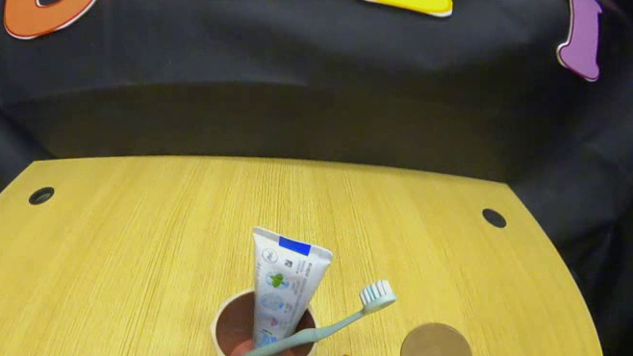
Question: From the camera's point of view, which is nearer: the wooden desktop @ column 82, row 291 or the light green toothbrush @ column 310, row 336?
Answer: the light green toothbrush

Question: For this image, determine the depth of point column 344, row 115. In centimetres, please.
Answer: approximately 48.3 centimetres

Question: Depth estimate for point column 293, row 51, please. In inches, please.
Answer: approximately 16.3 inches

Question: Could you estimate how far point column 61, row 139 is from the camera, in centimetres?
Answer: approximately 44.5 centimetres

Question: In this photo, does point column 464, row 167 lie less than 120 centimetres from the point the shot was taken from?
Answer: yes

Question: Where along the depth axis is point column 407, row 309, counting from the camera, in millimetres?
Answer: approximately 301 millimetres

